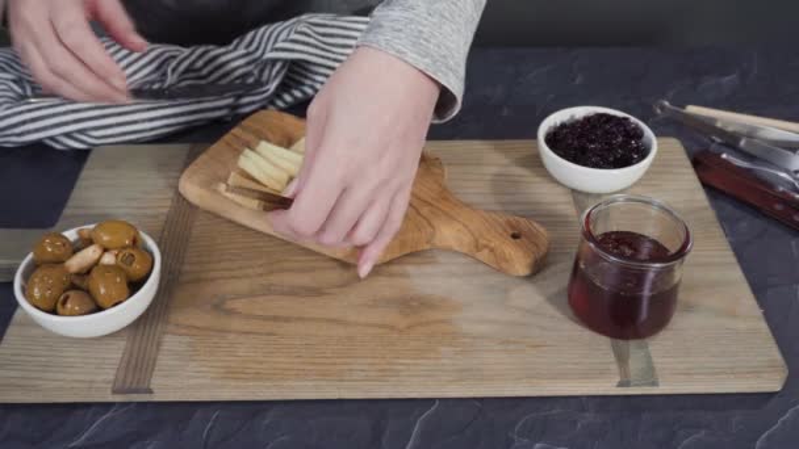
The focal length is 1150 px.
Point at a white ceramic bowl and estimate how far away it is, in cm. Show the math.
Pixel: (97, 318)
Opposite edges: (22, 309), (157, 290)
Span in the image = √((157 - 22)² + (309 - 290)²) = 136 px
Real span ≈ 8.6 cm
Depth = focal length · real span / span in the image = 1150 · 8.6 / 136 = 72.7 cm
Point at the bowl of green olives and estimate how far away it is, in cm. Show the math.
Pixel: (90, 278)
Opposite edges: (17, 298), (159, 259)
Span in the image = √((159 - 17)² + (298 - 259)²) = 147 px
Real span ≈ 9.5 cm
Depth = focal length · real span / span in the image = 1150 · 9.5 / 147 = 74.3 cm
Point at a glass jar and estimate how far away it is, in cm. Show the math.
Pixel: (628, 267)
Opposite edges: (613, 338), (644, 197)
Span in the image = √((644 - 613)² + (338 - 197)²) = 144 px
Real span ≈ 9.2 cm
Depth = focal length · real span / span in the image = 1150 · 9.2 / 144 = 73.5 cm
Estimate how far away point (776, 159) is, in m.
0.863
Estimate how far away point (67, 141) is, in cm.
92.1
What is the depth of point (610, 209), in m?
0.766
